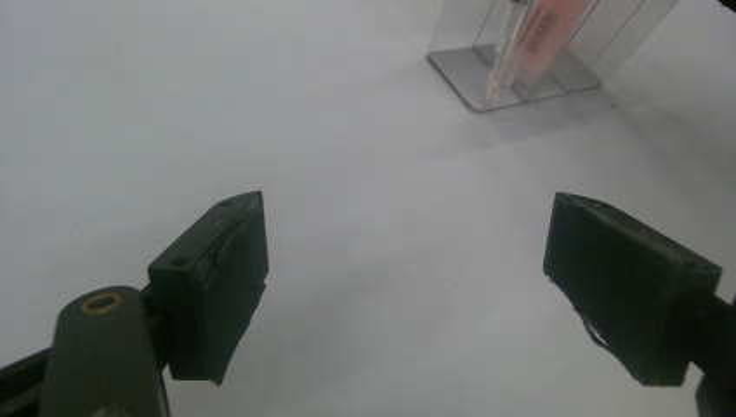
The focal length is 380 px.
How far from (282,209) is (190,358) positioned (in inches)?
3.67

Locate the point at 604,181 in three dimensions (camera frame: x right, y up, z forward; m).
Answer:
(0.134, 0.014, 0.210)

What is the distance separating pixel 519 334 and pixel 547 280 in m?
0.031

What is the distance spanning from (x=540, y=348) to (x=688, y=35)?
0.386m

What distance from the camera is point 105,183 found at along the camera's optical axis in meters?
0.146

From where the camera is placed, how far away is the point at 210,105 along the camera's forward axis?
181 mm

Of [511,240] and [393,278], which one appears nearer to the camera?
[393,278]

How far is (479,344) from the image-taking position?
0.463 feet

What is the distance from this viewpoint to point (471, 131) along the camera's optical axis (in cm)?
21.0

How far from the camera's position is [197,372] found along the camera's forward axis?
0.068 metres

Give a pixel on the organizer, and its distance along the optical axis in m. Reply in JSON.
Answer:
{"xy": [486, 82], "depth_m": 0.210}

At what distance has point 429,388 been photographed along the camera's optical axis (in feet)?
0.422

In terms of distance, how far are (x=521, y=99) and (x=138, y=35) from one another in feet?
0.717

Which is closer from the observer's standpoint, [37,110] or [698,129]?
[37,110]

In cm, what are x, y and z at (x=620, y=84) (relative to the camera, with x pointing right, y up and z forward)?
(18.8, 9.1, 27.6)

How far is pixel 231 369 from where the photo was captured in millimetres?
119

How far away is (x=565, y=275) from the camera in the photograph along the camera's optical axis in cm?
9.3
